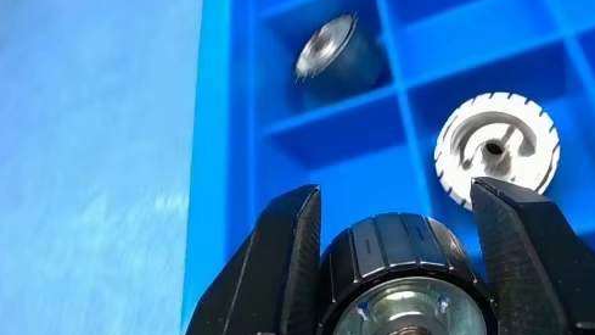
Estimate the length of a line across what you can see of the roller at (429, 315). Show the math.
Real size ~ 3.2 cm
Edge pixels: (318, 315), (494, 315)
Apparent size = 494 - 318 = 176 px
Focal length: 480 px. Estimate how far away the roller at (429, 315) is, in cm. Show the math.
Depth = focal length * real size / apparent size = 480 * 3.2 / 176 = 8.7 cm
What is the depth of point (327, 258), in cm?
10.0
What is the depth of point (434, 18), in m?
0.21
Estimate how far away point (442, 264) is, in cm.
8.5
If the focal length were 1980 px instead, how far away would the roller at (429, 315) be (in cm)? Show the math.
Depth = focal length * real size / apparent size = 1980 * 3.2 / 176 = 36.0 cm
